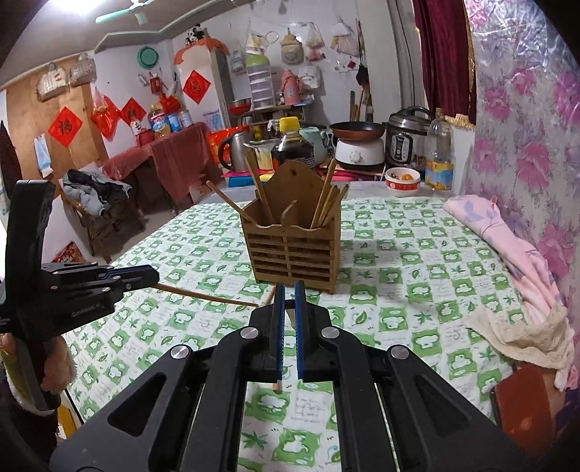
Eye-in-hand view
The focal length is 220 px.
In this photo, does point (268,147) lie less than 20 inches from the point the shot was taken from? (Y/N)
N.
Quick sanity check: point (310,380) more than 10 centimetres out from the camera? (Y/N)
N.
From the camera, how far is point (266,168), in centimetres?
Point (266,168) sits about 110.4 centimetres away.
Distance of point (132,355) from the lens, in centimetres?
It's about 24.5 centimetres away.
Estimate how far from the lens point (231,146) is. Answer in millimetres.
The depth is 1106 millimetres.
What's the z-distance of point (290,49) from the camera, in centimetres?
177.9 centimetres or so.
